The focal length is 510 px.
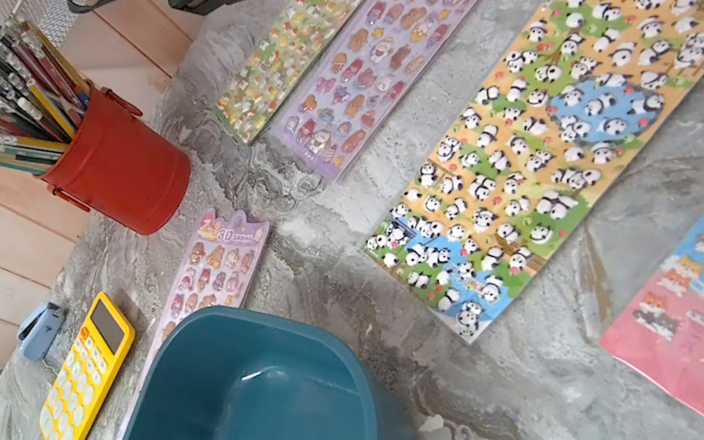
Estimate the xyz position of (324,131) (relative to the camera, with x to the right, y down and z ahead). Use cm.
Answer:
(-2.5, -6.3, 40.3)

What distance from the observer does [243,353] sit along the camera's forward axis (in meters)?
0.315

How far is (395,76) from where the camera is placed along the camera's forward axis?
383 mm

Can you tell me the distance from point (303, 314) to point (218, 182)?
0.581 feet

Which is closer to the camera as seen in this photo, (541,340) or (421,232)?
(541,340)

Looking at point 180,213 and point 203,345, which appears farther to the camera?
point 180,213

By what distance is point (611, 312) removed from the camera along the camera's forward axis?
24.2 cm

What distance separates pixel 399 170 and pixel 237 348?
150 millimetres

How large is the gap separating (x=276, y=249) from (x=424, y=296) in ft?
0.434

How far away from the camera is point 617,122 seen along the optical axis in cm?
27.8

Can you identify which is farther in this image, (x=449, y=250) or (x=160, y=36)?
(x=160, y=36)

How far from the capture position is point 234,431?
319mm

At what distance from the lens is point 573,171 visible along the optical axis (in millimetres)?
278

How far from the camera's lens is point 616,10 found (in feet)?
1.005

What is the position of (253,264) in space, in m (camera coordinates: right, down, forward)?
(-0.078, 0.032, 0.381)

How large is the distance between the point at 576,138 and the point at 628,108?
0.024 m

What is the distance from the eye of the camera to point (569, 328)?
24.8 cm
